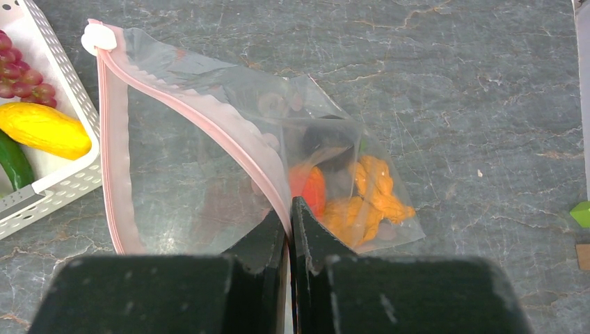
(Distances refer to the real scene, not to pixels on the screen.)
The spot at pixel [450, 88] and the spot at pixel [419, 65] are 54 millimetres apart.
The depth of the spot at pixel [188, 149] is 370 millimetres.
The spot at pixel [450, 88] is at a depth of 426 millimetres.
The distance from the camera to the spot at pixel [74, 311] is 31 millimetres.
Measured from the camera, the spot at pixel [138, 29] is 409 millimetres away.
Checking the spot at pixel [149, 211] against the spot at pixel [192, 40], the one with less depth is the spot at pixel [149, 211].
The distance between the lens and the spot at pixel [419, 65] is 433 millimetres.
